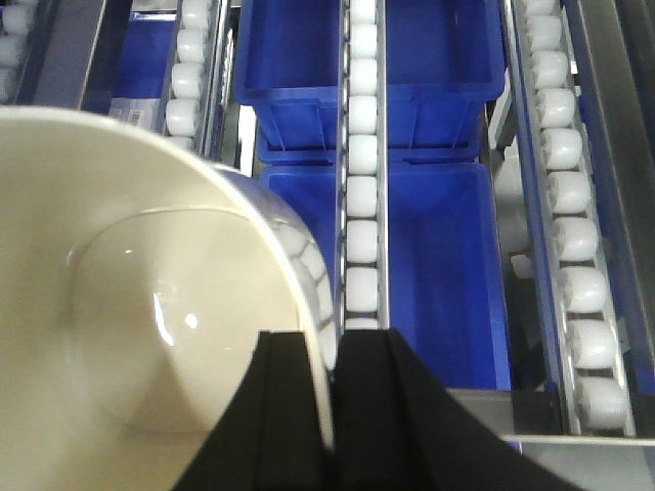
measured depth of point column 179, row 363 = 18.2 cm
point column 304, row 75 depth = 81.0 cm
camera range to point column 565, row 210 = 36.5 cm
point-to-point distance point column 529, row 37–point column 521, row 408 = 28.9 cm
